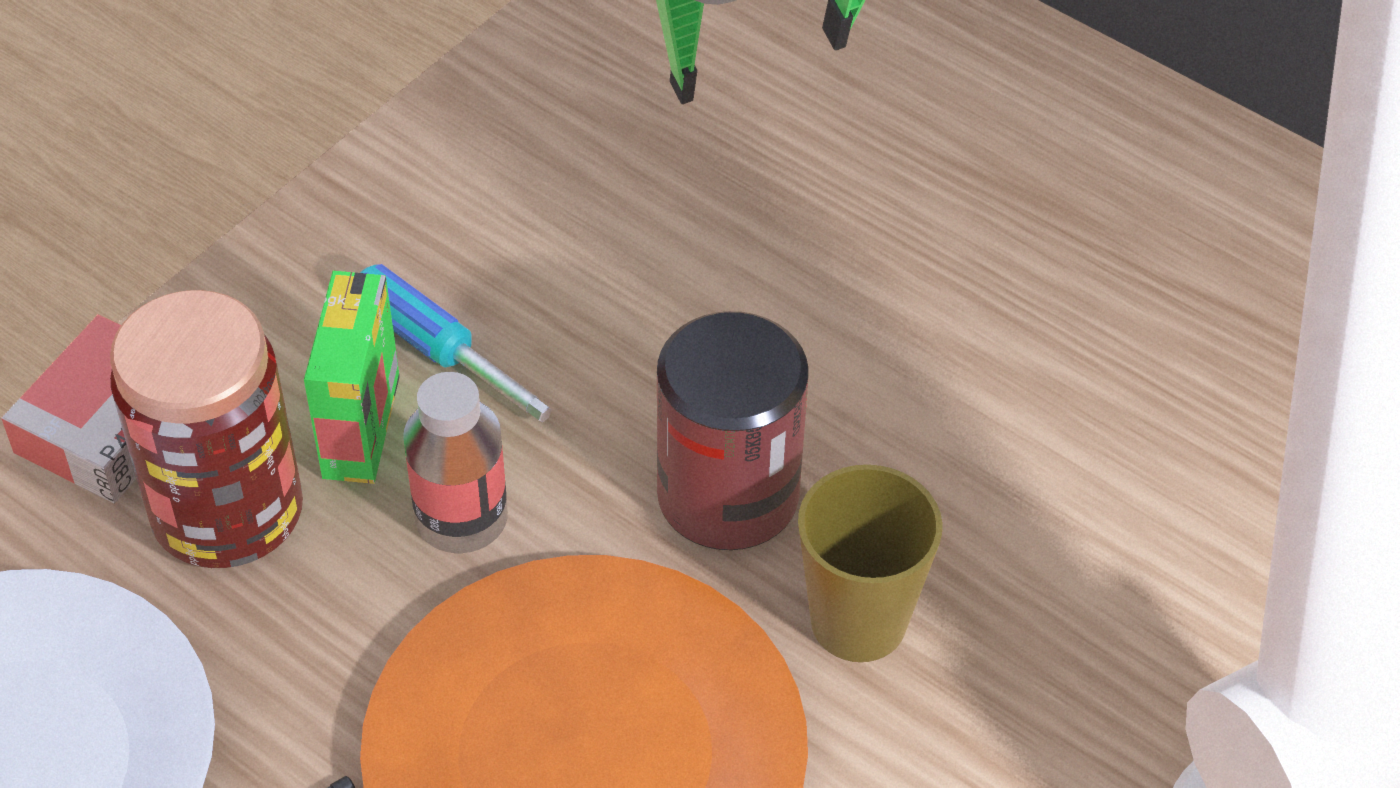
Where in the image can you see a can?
(730, 429)

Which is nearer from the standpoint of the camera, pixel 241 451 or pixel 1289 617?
pixel 1289 617

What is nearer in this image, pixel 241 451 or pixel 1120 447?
pixel 241 451

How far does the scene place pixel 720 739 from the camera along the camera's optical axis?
46.22 inches

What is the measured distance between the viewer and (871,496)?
1187 millimetres

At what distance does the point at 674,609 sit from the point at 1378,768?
0.360 metres

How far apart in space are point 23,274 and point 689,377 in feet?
4.127

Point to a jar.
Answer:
(206,428)

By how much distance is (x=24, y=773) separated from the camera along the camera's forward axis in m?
1.160

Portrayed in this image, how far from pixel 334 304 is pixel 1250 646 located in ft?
1.614

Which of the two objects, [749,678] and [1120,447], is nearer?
[749,678]

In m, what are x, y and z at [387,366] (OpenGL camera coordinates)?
(-0.164, 0.014, -1.276)

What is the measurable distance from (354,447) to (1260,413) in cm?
48.2

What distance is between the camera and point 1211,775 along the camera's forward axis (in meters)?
1.058

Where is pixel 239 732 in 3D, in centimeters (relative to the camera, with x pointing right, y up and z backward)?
(-22.3, -16.4, -117.9)

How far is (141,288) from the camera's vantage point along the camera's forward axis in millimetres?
2256

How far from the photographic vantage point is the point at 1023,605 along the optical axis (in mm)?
1230

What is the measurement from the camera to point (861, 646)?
1192 millimetres

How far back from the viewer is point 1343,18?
2.601ft
